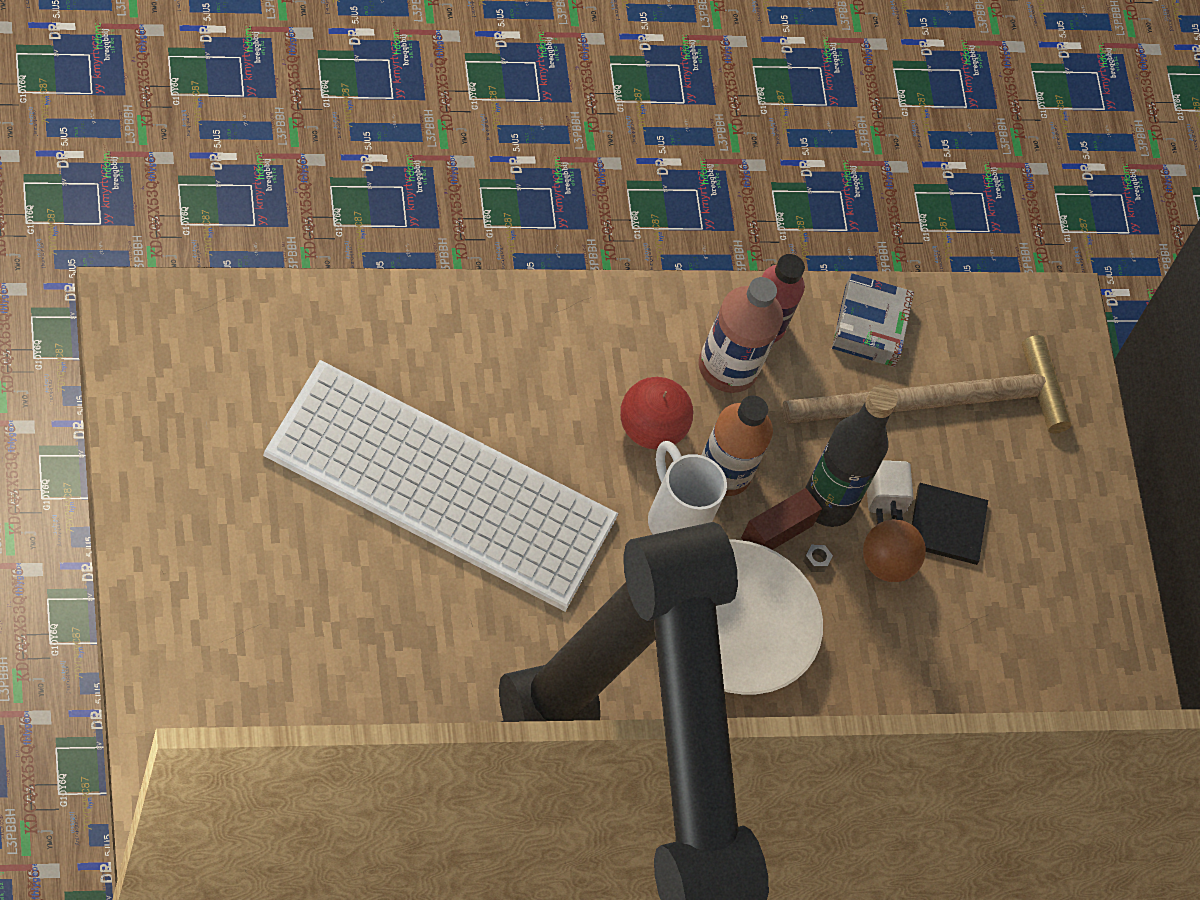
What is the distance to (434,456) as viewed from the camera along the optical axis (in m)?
4.485

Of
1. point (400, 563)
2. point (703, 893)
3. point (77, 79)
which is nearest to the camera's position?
point (703, 893)

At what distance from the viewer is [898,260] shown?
554.3 cm

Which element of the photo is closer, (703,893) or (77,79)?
(703,893)

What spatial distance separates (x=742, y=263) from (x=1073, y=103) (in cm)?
55.8

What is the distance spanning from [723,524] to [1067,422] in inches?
16.34

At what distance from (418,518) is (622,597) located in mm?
641

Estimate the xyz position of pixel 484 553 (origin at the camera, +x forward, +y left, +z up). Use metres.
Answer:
(4.444, 0.121, -0.108)

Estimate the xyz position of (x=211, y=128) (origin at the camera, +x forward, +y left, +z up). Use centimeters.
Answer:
(543.0, 49.7, 41.1)

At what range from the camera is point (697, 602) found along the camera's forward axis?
3.737 meters

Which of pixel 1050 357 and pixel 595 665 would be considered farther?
pixel 1050 357

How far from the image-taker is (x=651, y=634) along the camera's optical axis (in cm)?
386.0

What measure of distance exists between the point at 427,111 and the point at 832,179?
54.2 centimetres

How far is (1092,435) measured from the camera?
15.365 feet

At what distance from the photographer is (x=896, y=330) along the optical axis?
4664mm

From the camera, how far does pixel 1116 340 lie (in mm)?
5550

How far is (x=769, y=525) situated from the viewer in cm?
449.9

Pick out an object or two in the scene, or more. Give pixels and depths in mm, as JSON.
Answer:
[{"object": "tile", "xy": [950, 522], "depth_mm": 4582}, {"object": "hammer", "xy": [956, 393], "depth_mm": 4645}]
